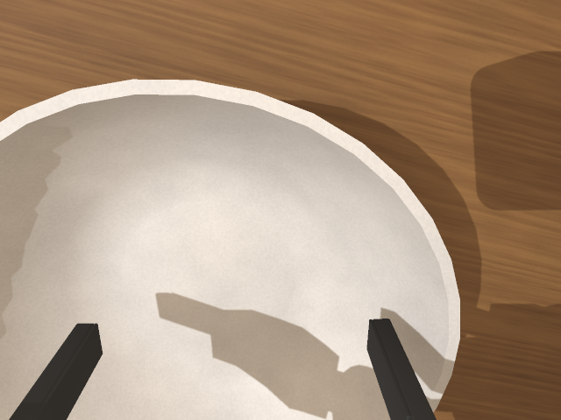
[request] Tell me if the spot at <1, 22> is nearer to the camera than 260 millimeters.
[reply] Yep.
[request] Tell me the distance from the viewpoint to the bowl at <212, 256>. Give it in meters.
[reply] Close to 0.145 meters.
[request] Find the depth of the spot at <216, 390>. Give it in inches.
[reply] The camera is 6.4 inches from the spot at <216, 390>.
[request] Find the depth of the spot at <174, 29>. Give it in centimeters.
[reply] The depth is 12.0 centimeters.
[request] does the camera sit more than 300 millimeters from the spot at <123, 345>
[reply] Nope.
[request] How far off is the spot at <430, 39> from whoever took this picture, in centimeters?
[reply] 12.2 centimeters, roughly.
